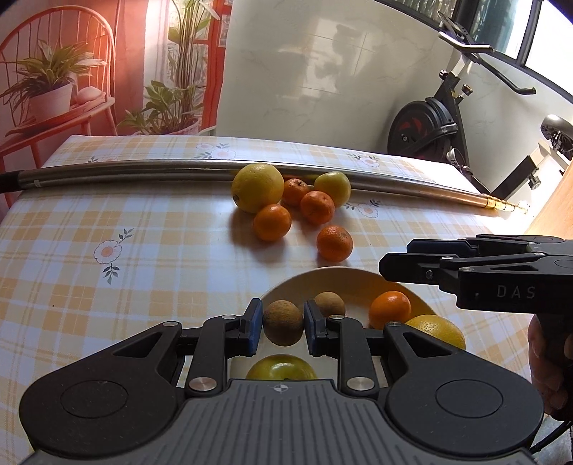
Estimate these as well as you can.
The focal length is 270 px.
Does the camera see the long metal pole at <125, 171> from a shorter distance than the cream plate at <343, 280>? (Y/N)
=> N
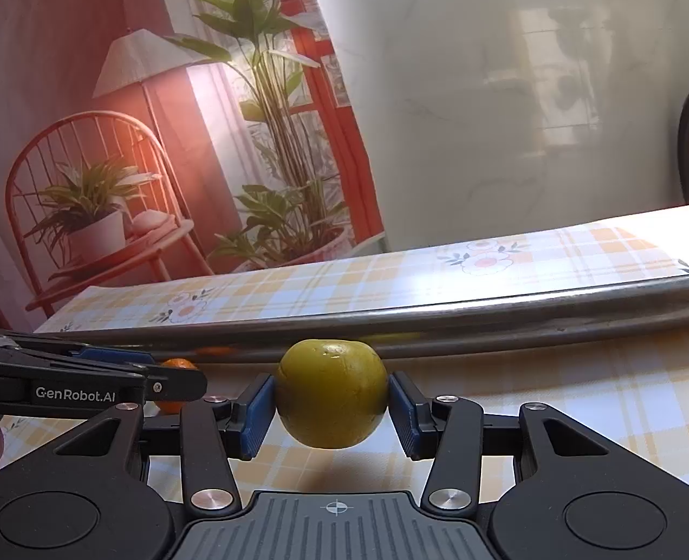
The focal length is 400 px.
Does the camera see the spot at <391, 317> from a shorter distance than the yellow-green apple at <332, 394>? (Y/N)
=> N
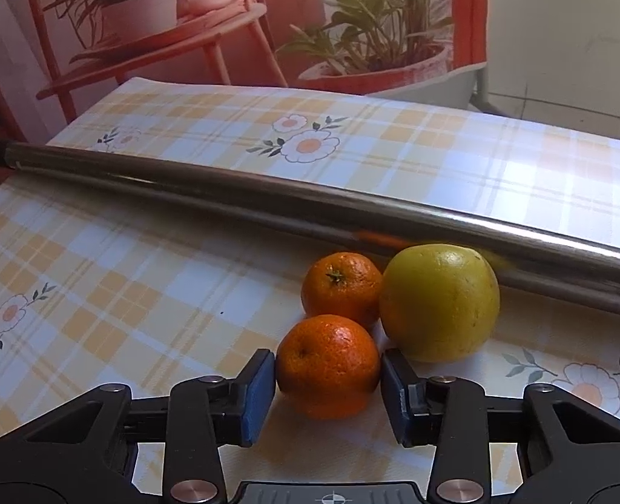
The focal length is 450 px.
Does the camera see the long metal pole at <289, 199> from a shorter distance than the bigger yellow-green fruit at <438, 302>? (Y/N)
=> N
